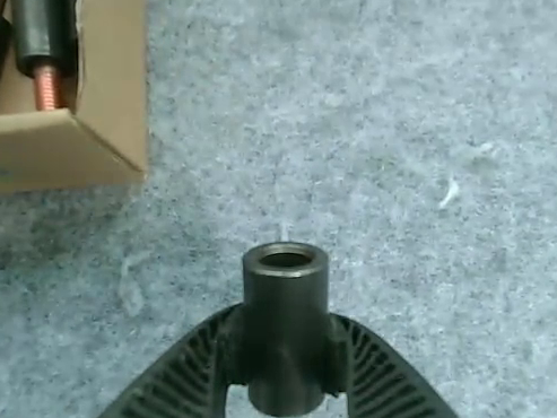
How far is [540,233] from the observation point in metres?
0.164

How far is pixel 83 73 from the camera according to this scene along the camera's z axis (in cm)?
14.0

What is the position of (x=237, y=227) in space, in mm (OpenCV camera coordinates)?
(-14, 6, 176)

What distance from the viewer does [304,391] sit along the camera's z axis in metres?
0.110

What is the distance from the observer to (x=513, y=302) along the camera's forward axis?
0.524 feet

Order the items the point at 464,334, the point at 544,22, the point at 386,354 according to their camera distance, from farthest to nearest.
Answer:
the point at 544,22, the point at 464,334, the point at 386,354

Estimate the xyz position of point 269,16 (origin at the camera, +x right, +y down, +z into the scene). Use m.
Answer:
(-0.003, -0.071, 0.193)

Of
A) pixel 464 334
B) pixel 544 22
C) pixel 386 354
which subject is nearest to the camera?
pixel 386 354

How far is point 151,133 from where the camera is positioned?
0.614ft

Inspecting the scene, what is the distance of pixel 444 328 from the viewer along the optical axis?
0.160m

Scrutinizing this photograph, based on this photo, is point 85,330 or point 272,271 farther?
point 85,330

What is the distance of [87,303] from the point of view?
0.176 metres

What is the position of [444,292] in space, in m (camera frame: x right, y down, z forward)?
(0.054, 0.027, 0.163)

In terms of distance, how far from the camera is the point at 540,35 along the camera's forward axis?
0.179m

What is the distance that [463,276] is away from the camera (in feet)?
0.536

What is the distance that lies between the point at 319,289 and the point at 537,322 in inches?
3.55

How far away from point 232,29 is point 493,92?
3.82 inches

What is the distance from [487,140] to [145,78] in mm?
123

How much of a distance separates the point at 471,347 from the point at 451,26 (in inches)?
4.46

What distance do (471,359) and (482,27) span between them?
0.117 metres

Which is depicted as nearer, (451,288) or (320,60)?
(451,288)

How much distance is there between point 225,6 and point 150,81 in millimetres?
40
